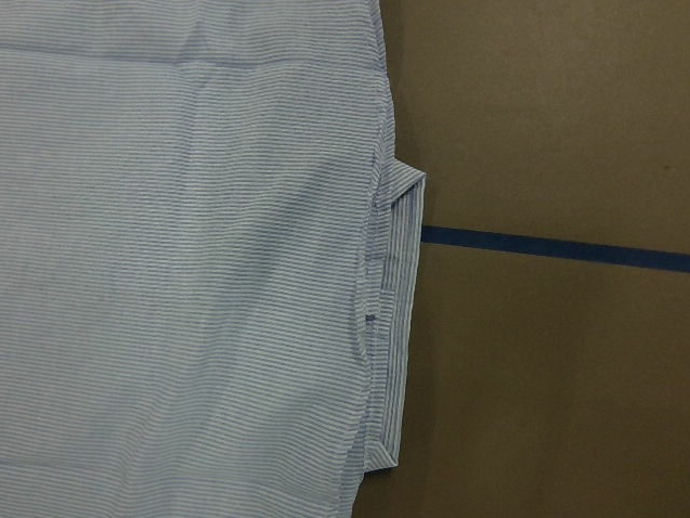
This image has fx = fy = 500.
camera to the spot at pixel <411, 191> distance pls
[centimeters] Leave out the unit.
29.4
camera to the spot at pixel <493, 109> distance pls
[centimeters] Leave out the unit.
29.4
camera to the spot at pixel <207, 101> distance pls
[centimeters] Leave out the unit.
31.7
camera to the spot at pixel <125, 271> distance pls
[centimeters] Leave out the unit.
31.5
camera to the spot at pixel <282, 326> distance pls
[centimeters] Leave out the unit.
29.9
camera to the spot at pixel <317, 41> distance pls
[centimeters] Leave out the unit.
31.1
